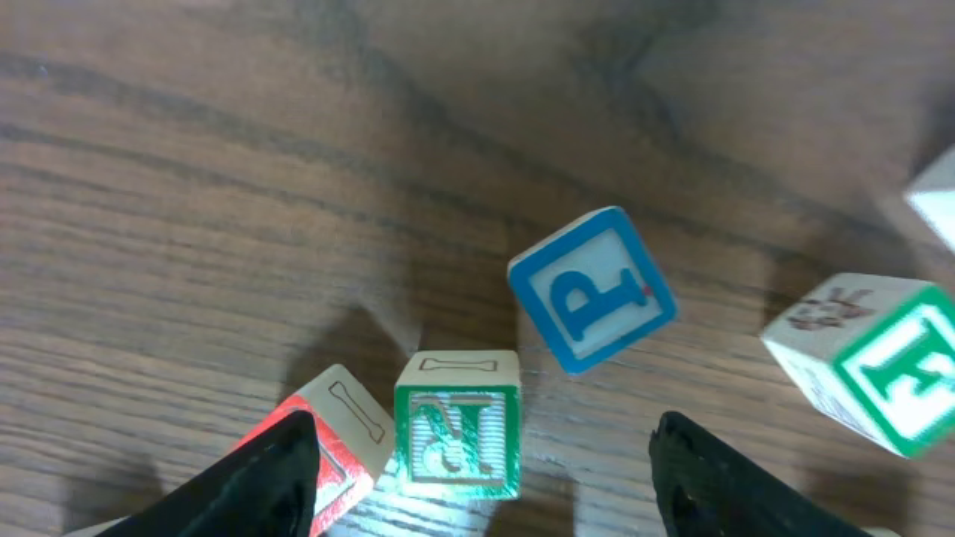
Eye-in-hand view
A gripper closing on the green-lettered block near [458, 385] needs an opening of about 3 cm.
